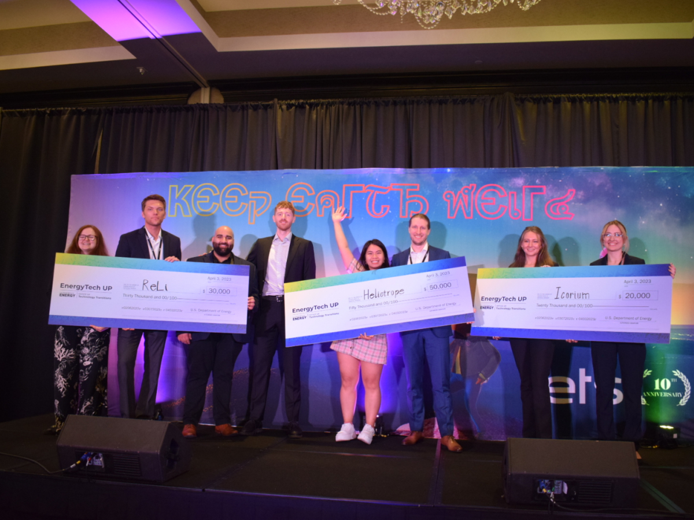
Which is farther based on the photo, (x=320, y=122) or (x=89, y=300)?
(x=320, y=122)

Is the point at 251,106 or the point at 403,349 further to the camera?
the point at 251,106

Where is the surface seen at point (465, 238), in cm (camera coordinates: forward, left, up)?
(424, -102, 19)

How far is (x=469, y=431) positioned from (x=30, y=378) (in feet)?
14.1

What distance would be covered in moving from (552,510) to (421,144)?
3.34 metres

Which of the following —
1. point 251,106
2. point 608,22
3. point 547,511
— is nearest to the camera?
point 547,511

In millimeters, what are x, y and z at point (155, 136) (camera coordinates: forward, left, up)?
(5227, 1997, 1298)

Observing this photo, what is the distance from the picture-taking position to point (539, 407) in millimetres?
3440

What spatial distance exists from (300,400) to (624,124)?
381cm

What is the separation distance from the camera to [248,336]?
13.1ft

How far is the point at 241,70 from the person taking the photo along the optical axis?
194 inches

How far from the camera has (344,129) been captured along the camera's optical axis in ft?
16.0

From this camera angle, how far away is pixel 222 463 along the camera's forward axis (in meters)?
3.08

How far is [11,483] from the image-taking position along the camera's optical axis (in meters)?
2.77

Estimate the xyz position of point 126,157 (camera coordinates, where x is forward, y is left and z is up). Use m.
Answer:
(5.25, 2.31, 1.08)

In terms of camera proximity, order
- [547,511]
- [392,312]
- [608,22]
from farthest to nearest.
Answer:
1. [608,22]
2. [392,312]
3. [547,511]

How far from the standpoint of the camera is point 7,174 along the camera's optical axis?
17.9 ft

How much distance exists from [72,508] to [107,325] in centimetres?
147

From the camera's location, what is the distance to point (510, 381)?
4073mm

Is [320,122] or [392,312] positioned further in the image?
[320,122]

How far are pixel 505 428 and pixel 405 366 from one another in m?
0.95

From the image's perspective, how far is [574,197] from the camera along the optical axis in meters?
4.16

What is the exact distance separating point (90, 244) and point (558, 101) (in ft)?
14.2
